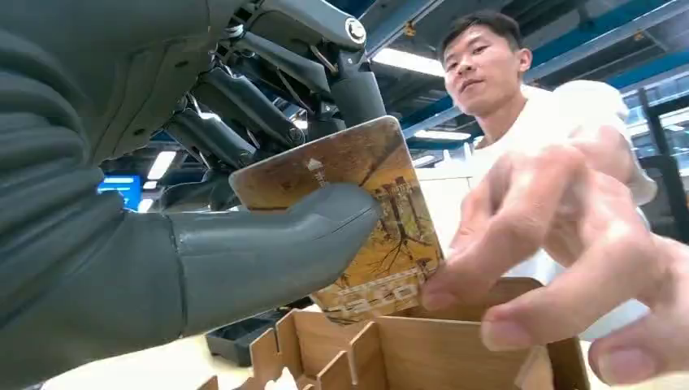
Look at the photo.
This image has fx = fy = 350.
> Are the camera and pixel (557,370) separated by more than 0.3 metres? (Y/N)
N.
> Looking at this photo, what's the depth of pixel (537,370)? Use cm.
14.6 centimetres.
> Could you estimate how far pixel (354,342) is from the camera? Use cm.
21.6 centimetres.
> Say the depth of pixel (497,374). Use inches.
6.6 inches.
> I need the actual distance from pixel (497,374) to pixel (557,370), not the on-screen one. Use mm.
28 millimetres.
